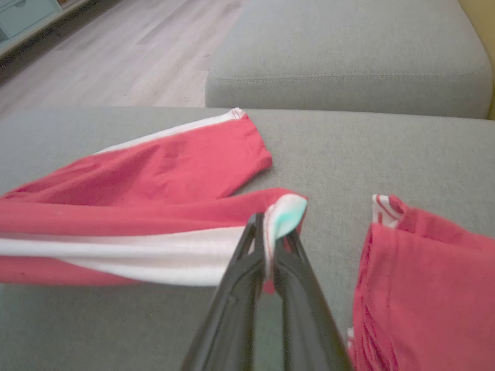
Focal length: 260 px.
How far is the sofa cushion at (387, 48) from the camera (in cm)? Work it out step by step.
Real size ≈ 51.1 cm
Endpoints: (224, 42), (485, 53)
Size in the image = √((485 - 224)² + (53 - 42)²) = 261 px
Depth = focal length × real size / size in the image = 260 × 51.1 / 261 = 50.9 cm
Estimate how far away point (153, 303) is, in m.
0.224
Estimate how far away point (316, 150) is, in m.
0.309
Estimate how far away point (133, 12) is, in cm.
198.8
